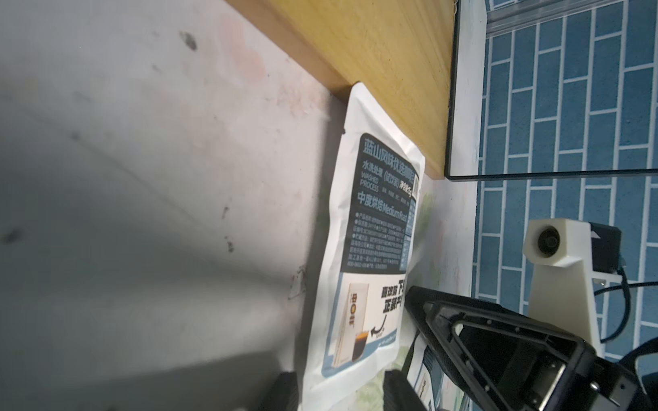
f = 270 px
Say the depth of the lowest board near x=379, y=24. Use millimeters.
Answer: Somewhere near 121 mm.
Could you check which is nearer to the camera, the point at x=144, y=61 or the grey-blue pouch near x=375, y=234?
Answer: The point at x=144, y=61.
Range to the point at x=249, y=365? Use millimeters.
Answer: Approximately 80 mm.
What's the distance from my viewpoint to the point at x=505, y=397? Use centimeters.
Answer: Roughly 14.2 cm.
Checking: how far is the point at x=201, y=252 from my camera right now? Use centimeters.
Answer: About 6.8 cm.
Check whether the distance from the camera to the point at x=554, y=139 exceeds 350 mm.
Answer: Yes
